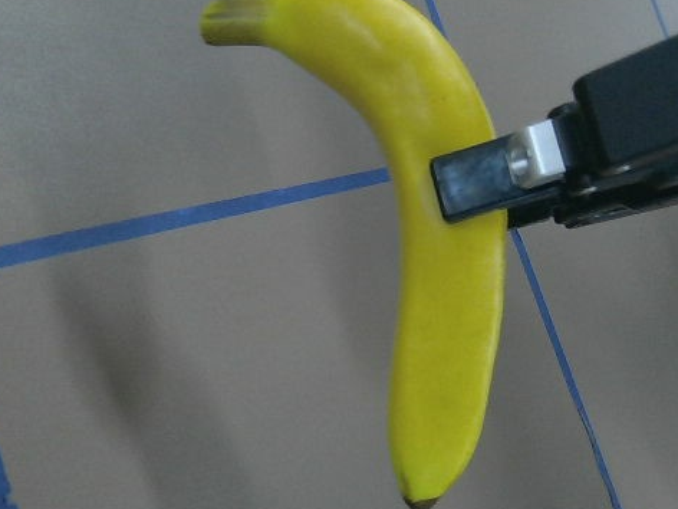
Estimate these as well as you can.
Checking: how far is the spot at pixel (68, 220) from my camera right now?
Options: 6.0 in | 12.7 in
12.7 in

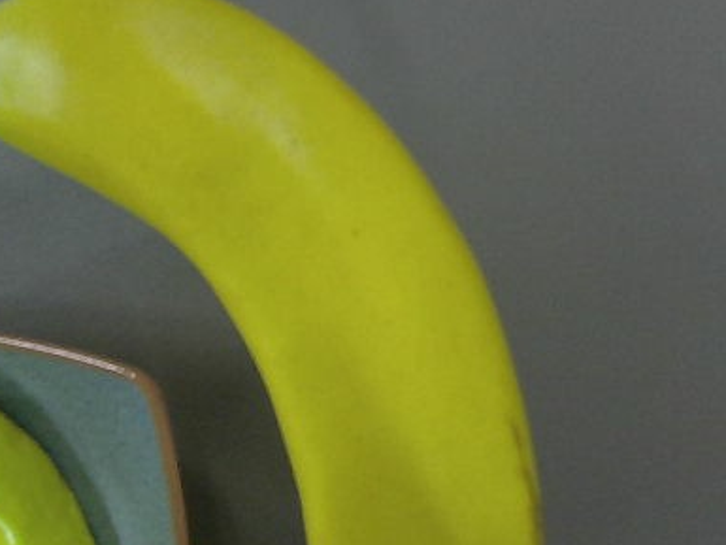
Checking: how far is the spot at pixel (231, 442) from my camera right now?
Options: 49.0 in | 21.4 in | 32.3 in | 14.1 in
14.1 in

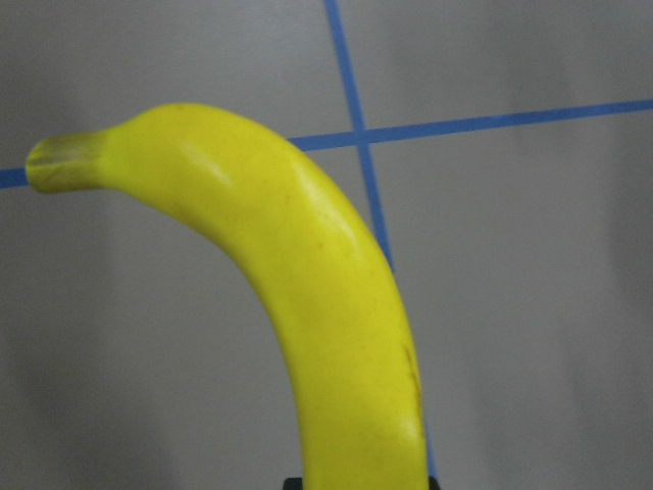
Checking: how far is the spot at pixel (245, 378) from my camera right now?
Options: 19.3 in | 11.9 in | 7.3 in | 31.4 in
11.9 in

